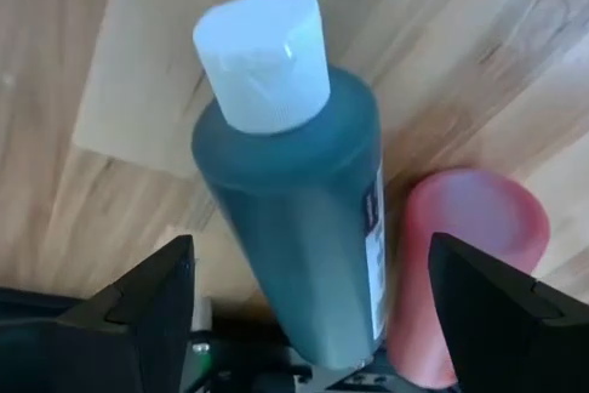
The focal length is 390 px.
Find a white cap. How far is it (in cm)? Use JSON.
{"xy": [258, 35], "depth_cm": 8.0}
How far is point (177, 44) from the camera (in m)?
0.114
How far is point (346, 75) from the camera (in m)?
0.101
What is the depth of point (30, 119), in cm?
12.7
